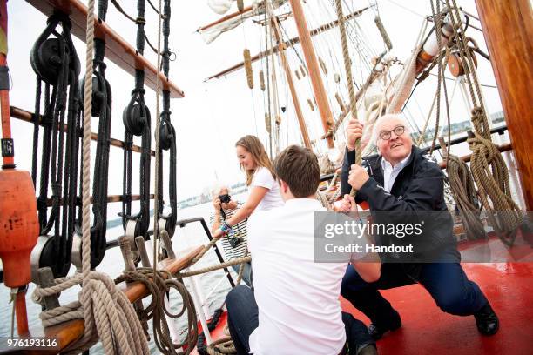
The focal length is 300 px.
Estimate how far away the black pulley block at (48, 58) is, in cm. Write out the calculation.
Edge pixels: (50, 37), (50, 84)
True span: about 18.9 cm
Apparent span = 84 - 37 = 47 px
Distance from the camera = focal length * true span / apparent span = 300 * 18.9 / 47 = 120.6 cm
